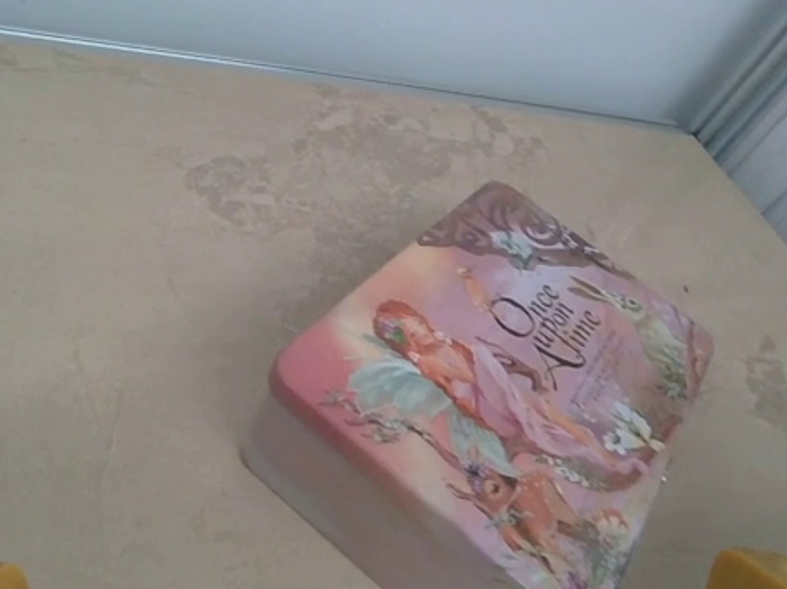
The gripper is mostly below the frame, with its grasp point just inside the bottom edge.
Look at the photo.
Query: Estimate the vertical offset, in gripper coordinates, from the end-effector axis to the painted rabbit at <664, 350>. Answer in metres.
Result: The gripper should go 0.111m down.
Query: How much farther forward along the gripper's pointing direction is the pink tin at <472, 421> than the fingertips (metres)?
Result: About 0.200m, forward only.
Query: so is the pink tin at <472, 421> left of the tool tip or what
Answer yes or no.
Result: no
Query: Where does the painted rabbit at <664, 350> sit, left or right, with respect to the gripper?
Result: Confirmed: right.
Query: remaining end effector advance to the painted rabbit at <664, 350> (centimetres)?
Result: That'd be 29.0cm.
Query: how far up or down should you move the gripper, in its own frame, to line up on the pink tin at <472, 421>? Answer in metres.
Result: It's 0.103m down.
